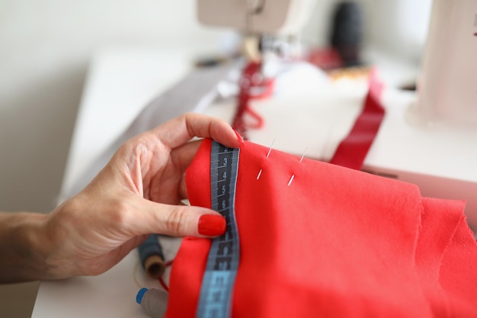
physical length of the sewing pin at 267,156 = 3.5 centimeters
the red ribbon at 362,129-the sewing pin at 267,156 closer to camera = the sewing pin
